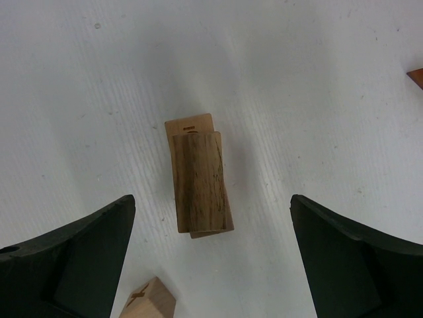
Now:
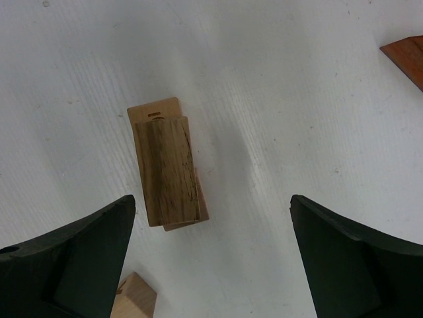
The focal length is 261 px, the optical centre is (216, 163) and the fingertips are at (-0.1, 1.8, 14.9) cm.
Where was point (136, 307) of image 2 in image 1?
[157, 311]
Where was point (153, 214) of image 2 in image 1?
[182, 221]
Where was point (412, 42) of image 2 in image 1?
out of view
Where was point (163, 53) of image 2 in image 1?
[198, 72]
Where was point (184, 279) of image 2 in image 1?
[203, 287]
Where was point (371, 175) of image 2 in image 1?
[394, 197]
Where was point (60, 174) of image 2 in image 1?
[96, 179]
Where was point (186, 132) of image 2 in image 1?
[219, 146]
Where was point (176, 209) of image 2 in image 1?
[205, 218]
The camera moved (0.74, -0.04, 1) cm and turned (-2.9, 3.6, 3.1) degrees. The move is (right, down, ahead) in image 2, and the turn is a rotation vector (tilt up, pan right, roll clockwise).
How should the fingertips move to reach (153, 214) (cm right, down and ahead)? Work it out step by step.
Same point in image 1: (182, 221)
Lens distortion: small, but the point shifts too little to triangulate reliably
Estimated depth ≈ 14.7 cm
Right of the camera = (x − centre x) × depth / focal length = (153 − 216) × 14.7 / 261 = -3.5 cm
Down from the camera = (y − centre y) × depth / focal length = (214 − 163) × 14.7 / 261 = 2.9 cm
Offset = (right, down, depth) − fingertips = (-3.5, 2.9, 14.7) − (-0.1, 1.8, 14.9) = (-3.4, 1.1, -0.2) cm
Is that point where the fingertips would close? maybe
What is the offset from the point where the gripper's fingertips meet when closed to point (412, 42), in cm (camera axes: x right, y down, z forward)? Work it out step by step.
Same point in image 1: out of view, so can't triangulate
Estimated depth ≈ 17.4 cm
Right of the camera ≈ 13.3 cm
Down from the camera ≈ -8.2 cm
Offset = (right, down, depth) − fingertips = (13.3, -8.2, 17.4) − (-0.1, 1.8, 14.9) = (13.4, -10.0, 2.5) cm
Is that point where the fingertips would close? no
